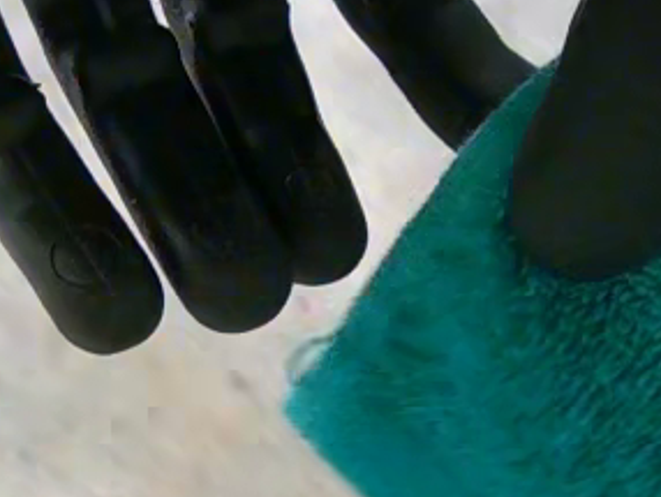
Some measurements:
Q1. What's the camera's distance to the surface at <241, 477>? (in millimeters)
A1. 545

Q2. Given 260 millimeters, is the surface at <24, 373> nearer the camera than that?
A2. no

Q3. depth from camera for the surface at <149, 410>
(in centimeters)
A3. 57.6

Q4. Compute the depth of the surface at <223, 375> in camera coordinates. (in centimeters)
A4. 57.2

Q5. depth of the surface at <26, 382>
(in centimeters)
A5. 60.3

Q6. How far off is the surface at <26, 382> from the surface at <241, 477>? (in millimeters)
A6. 168

